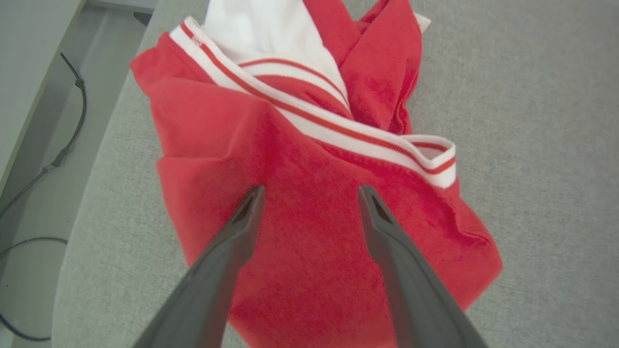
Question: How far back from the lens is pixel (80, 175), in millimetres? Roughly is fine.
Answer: 570

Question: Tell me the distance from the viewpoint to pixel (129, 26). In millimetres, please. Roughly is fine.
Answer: 626

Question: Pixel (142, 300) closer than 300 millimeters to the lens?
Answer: Yes.

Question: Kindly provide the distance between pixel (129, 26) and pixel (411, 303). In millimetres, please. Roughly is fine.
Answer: 877

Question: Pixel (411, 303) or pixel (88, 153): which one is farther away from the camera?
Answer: pixel (88, 153)

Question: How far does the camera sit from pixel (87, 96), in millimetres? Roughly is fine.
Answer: 595

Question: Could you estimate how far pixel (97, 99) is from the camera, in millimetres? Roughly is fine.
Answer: 594

